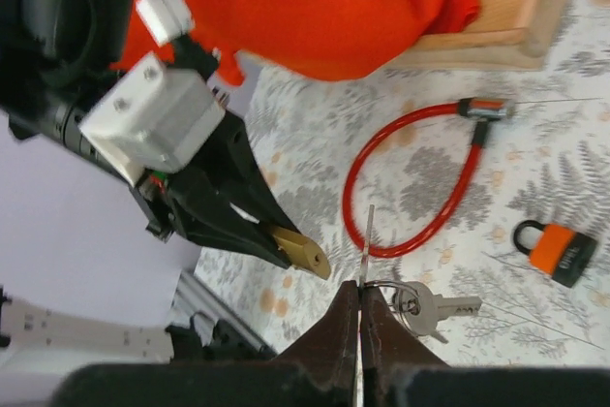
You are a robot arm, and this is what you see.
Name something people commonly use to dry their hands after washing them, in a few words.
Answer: A towel
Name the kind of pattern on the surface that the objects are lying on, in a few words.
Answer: A leafy plant print
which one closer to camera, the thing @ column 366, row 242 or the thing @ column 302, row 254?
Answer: the thing @ column 302, row 254
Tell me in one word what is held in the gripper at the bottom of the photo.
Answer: Keys
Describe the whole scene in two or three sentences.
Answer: A dark gripper at the bottom edge holds a ring with silver keys above a pale, plant-patterned surface. A red looped cable lock and an orange and black padlock lie on the surface, while a second robot arm on the left has a brass-colored object at its fingertips. Something bright orange and a piece of light wood are at the top.
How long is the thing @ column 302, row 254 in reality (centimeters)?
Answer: 4.8 cm
